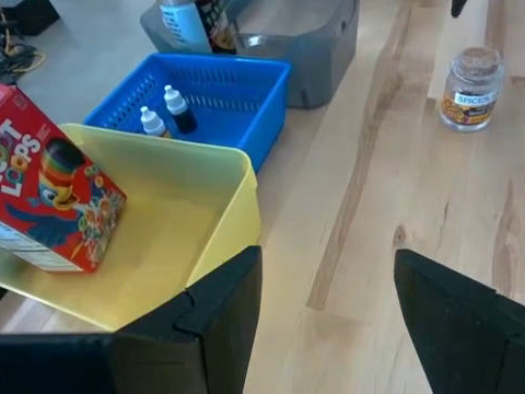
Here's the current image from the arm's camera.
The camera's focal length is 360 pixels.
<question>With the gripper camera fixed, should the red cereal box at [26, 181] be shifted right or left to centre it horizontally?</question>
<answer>right</answer>
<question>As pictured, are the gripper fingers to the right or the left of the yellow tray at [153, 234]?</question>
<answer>right</answer>
